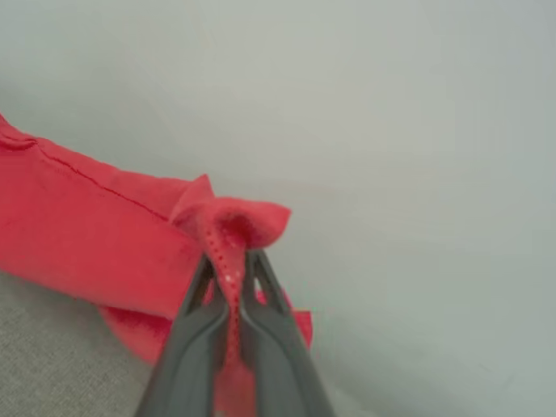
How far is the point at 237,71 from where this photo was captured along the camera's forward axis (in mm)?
326

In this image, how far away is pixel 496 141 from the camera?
0.280 metres

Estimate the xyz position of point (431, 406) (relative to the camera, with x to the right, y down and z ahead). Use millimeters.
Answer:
(165, 214, 430)

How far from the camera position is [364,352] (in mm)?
430

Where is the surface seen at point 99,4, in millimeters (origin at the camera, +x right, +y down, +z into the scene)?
(-160, -184, 343)

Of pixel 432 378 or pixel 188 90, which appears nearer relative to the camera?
pixel 188 90

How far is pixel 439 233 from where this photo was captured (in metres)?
0.329

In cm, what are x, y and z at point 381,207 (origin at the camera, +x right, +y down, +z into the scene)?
(8.3, -0.1, 33.7)

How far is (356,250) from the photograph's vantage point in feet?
1.208

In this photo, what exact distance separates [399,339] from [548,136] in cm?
22.7

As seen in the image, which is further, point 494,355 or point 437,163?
point 494,355

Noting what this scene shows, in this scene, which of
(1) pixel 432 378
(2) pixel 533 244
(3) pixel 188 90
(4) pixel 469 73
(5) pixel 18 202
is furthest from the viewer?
(1) pixel 432 378

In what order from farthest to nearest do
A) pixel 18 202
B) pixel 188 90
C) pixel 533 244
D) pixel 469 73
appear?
pixel 188 90 → pixel 533 244 → pixel 469 73 → pixel 18 202

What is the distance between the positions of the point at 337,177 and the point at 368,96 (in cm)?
7.0

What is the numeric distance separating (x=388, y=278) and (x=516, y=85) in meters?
0.183

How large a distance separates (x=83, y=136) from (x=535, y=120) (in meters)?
0.421

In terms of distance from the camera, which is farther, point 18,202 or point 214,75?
point 214,75

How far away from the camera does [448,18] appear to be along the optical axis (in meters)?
0.257

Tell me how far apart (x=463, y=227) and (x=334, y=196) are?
0.332 feet

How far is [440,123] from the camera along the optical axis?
11.35 inches

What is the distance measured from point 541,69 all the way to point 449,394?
0.318m

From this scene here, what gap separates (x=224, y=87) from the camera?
337mm

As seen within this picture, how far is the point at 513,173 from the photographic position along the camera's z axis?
28.6 cm
